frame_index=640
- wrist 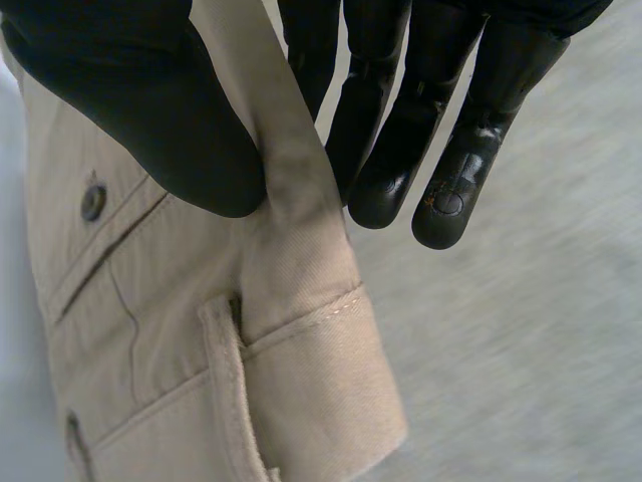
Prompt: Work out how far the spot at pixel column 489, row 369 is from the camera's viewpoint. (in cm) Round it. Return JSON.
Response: {"result_cm": 38}

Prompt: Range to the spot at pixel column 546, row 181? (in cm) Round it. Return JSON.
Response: {"result_cm": 37}

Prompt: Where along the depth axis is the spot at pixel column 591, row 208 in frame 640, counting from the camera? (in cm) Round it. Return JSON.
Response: {"result_cm": 35}

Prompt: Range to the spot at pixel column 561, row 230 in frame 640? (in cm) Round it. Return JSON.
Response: {"result_cm": 36}

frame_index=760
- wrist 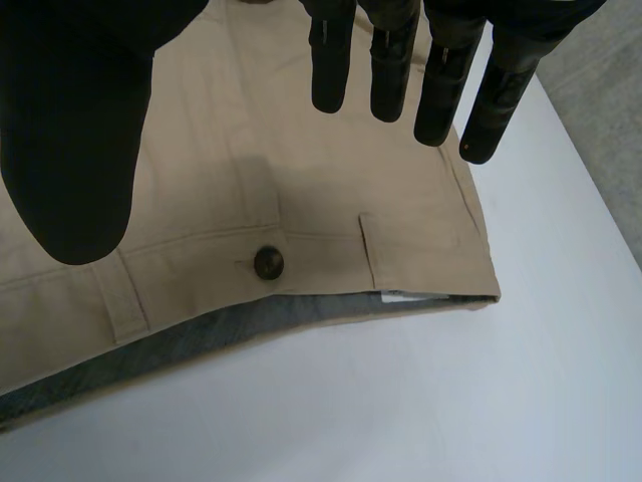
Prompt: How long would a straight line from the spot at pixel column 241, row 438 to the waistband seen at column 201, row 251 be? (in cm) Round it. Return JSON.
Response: {"result_cm": 9}

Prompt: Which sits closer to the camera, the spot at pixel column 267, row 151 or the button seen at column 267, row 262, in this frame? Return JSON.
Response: {"result": "button seen at column 267, row 262"}

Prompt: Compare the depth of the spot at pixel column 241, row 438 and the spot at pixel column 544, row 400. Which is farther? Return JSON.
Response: {"result": "spot at pixel column 544, row 400"}

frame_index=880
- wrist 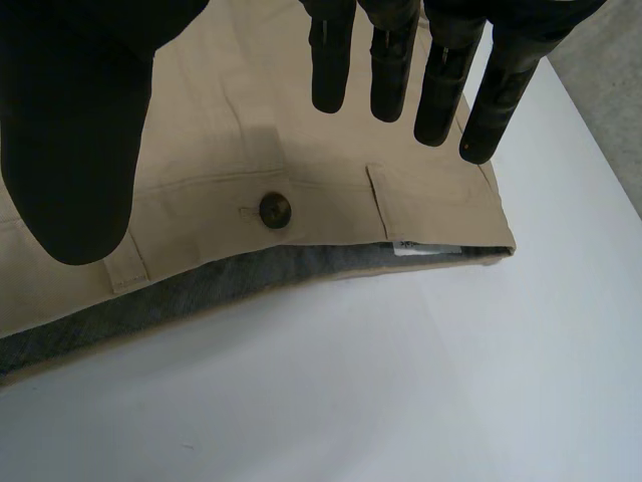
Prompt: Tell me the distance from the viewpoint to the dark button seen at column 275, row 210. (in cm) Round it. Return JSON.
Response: {"result_cm": 20}

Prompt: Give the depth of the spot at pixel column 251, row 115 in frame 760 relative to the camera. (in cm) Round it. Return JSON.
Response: {"result_cm": 26}

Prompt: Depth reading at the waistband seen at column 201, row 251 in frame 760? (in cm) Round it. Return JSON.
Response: {"result_cm": 20}

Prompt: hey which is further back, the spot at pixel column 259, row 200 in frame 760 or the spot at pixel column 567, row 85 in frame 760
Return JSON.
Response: {"result": "spot at pixel column 567, row 85 in frame 760"}

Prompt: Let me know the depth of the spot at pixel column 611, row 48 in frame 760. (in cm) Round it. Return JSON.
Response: {"result_cm": 61}

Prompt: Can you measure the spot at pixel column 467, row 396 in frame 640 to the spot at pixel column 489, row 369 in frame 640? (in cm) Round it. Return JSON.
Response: {"result_cm": 3}

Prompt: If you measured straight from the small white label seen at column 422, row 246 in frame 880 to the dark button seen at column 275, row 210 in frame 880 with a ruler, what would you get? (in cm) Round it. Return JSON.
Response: {"result_cm": 12}

